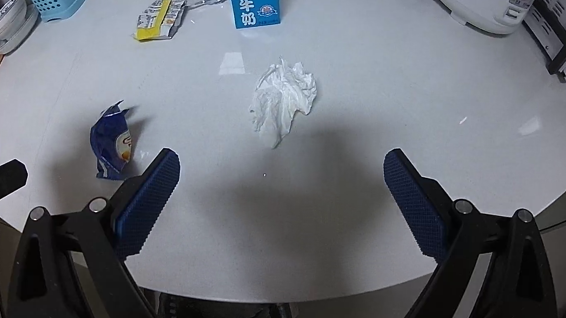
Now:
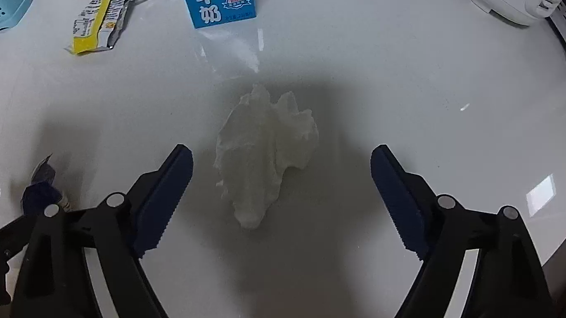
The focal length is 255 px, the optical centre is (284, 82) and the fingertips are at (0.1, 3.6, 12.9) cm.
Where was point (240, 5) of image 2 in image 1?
[269, 14]
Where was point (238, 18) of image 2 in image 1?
[267, 23]
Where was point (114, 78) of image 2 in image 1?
[173, 58]
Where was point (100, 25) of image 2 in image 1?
[162, 21]
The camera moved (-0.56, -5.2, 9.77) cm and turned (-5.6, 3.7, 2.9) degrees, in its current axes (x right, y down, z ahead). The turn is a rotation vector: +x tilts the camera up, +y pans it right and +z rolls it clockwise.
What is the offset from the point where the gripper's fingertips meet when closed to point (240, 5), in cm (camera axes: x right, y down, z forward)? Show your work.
Same point in image 1: (269, 14)
Lens distortion: small
Without the rotation = (269, 14) rotated by (5.6, -3.7, -2.9) degrees = (247, -13)
Parallax in y = -13 - 5 = -18 px
Pixels from centre = -13 - 82 = -95 px
Depth = (focal length * move down - pixels from centre * move ahead) / parallax = (255 * (-5.2) - (-95) * 9.77) / (-18) = (-1326 - (-928.15)) / (-18) = -397.85 / (-18) = 22.1 cm
Right of the camera ≈ -4.0 cm
Down from the camera ≈ -6.9 cm
From the fingertips = (right, down, depth) - fingertips = (-4.0, -6.9, 22.1) - (0.1, 3.6, 12.9) = (-4.1, -10.5, 9.2) cm
Is that point where the fingertips would close? no
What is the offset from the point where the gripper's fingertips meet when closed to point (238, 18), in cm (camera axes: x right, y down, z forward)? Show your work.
Same point in image 1: (267, 23)
Lens distortion: small
Without the rotation = (267, 23) rotated by (5.6, -3.7, -2.9) degrees = (246, -3)
Parallax in y = -3 - 18 = -21 px
Pixels from centre = -3 - 82 = -85 px
Depth = (focal length * move down - pixels from centre * move ahead) / parallax = (255 * (-5.2) - (-85) * 9.77) / (-21) = (-1326 - (-830.45)) / (-21) = -495.55 / (-21) = 23.6 cm
Right of the camera ≈ -4.4 cm
Down from the camera ≈ -6.0 cm
From the fingertips = (right, down, depth) - fingertips = (-4.4, -6.0, 23.6) - (0.1, 3.6, 12.9) = (-4.5, -9.6, 10.7) cm
Is that point where the fingertips would close? no
